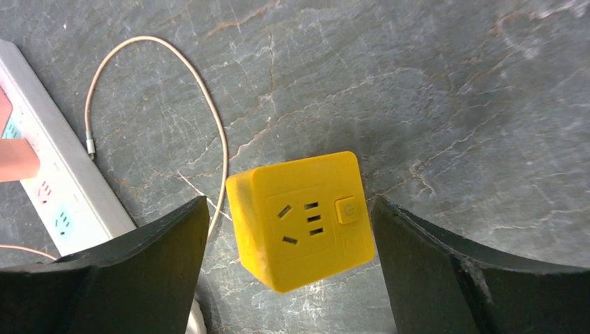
* **the glossy white power strip at [85, 217] depth estimate:** 11 in
* **the pink charger at [19, 160] forward distance from tips along the approach axis:** 4 in
* **lateral gap from the jaws to the glossy white power strip at [85, 217]:** left 8 in
* **L/R of the pink charger at [19, 160] w.r.t. gripper:** left
